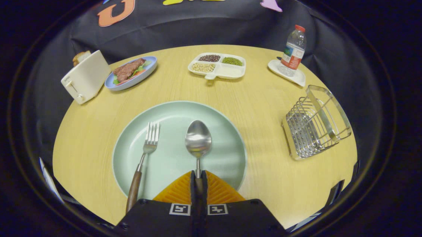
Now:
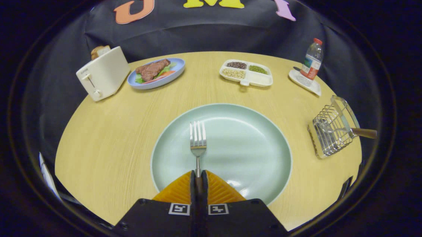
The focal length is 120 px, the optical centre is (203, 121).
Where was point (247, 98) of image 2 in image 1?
[212, 92]
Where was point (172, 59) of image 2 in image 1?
[147, 58]
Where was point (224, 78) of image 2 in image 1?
[192, 73]
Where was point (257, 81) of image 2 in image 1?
[226, 74]
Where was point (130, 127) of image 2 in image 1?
[105, 127]
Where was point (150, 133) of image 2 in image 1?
[119, 132]
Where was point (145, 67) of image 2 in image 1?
[121, 68]
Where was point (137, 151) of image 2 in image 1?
[109, 148]
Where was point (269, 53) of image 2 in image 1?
[254, 45]
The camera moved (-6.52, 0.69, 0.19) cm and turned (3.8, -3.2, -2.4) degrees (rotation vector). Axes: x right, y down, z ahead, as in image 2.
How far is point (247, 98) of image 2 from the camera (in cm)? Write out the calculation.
Match in image 1: (212, 92)
Lens distortion: too large to triangulate
Depth by eye: about 26.1 cm
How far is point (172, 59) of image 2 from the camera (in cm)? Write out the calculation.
Match in image 1: (147, 58)
Lens distortion: too large to triangulate
Depth by eye: about 38.9 cm
